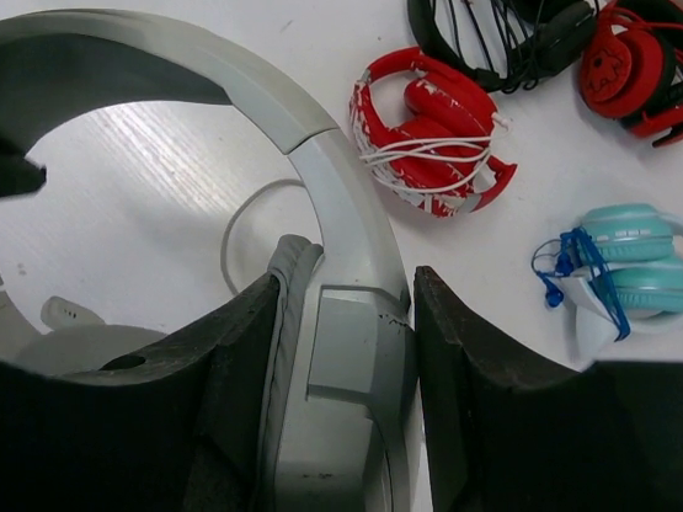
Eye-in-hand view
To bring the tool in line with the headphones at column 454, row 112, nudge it right.
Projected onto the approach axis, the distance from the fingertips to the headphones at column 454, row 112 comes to 23.2 cm.
